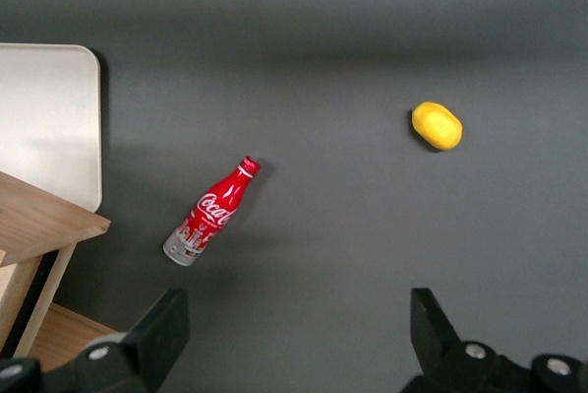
Sideways, where's the drawer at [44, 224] compared to the fingertips in mm? -> 261mm to the left
Sideways, where's the yellow lemon compared to the fingertips in mm? -> 179mm to the right
Sideways, where's the red cola bottle compared to the fingertips in mm? -> 153mm to the left
How far forward until the jaws are level with the yellow lemon in mm? -> 408mm
how far forward must the claw go to be level with the red cola bottle
Report lengths in mm. -> 395mm
